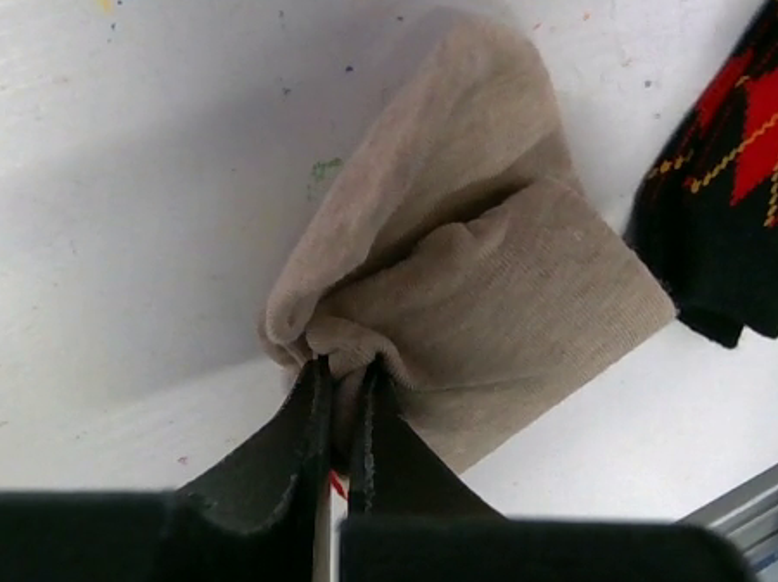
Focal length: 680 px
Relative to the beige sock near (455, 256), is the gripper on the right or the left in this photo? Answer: left
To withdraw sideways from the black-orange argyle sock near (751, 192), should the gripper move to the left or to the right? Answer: left
